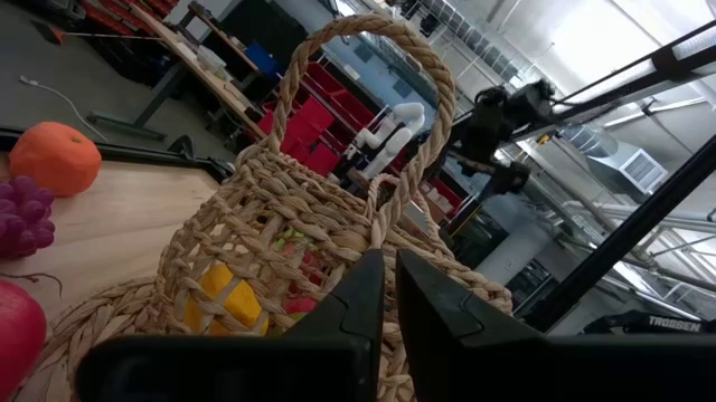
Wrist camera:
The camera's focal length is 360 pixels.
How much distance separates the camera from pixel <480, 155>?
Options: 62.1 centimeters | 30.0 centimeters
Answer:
62.1 centimeters
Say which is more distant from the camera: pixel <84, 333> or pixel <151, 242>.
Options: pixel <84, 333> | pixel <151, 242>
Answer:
pixel <151, 242>
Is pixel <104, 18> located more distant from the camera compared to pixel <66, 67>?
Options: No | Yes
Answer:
Yes
